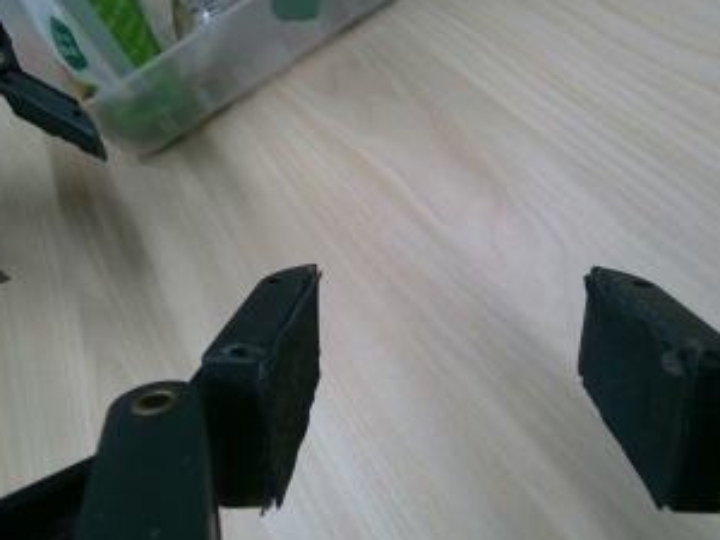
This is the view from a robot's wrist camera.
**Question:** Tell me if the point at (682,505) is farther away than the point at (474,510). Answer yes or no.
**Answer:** No.

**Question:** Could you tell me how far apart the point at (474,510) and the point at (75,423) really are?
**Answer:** 18.0 centimetres.

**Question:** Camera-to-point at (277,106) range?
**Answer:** 30.1 centimetres.

